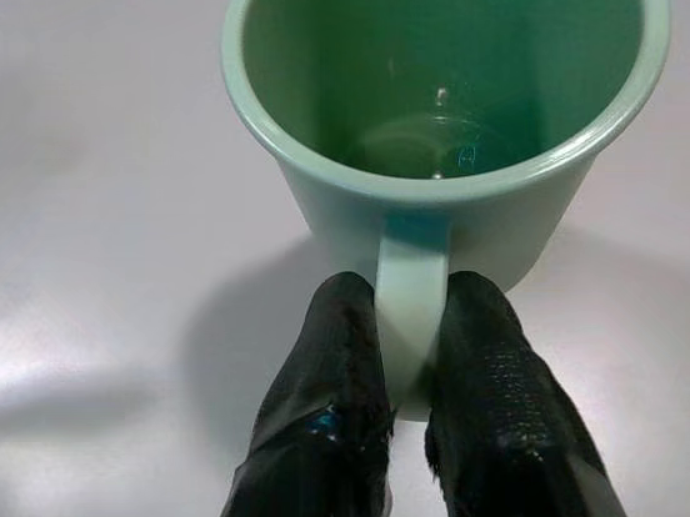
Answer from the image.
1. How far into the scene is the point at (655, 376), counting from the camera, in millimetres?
approx. 176 millimetres
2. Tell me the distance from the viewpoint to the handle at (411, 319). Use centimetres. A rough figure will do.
approx. 8 centimetres
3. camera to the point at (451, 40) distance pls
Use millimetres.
approx. 145 millimetres
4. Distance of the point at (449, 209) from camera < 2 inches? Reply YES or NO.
NO
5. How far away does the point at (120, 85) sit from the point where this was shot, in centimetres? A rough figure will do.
approx. 27 centimetres
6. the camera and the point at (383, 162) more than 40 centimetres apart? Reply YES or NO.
NO
